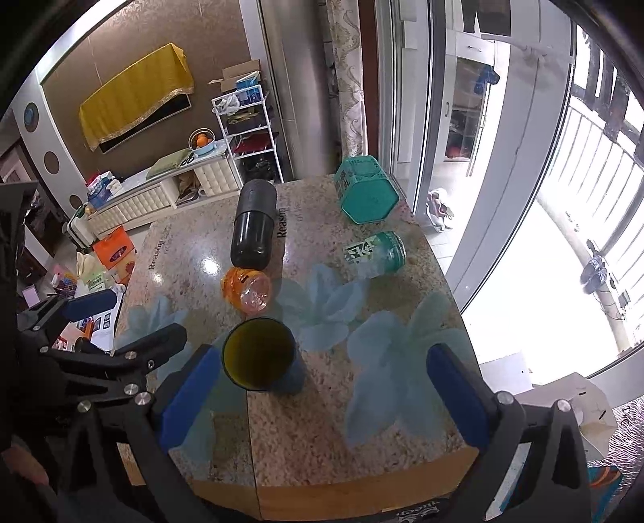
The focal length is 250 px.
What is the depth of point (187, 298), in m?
0.41
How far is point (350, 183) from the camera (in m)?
0.39
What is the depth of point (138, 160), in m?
1.61
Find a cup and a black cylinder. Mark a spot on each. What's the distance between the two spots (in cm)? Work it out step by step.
Cup: at (260, 355), depth ≈ 27.3 cm
Black cylinder: at (256, 213), depth ≈ 40.6 cm
Difference across the image ≈ 20.4 cm
Depth difference = 40.6 − 27.3 = 13.3 cm
Distance = √(difference across the image² + depth difference²) = √(20.4² + 13.3²) = 24.4 cm
